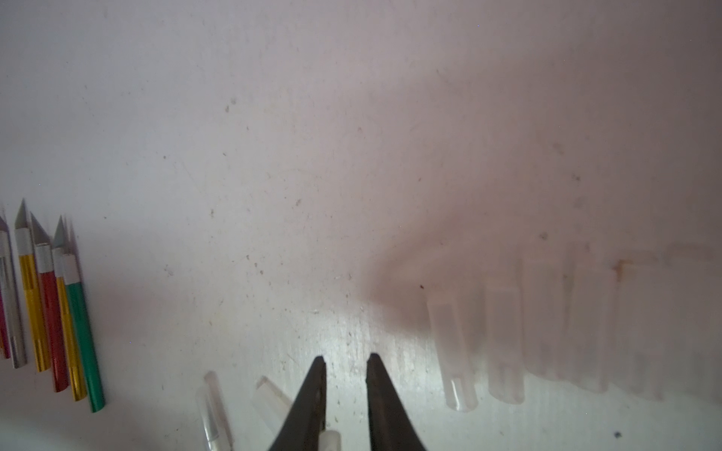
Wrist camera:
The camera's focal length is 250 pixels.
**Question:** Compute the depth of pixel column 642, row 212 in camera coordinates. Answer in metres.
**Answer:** Approximately 0.088 m

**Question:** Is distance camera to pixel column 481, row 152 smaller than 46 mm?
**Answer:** No

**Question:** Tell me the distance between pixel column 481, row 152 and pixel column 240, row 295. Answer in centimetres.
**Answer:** Approximately 14.1 cm

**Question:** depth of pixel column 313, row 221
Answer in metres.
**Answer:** Approximately 0.128 m

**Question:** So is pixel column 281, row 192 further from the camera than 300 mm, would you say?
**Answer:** No

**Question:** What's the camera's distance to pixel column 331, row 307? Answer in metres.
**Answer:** Approximately 0.129 m

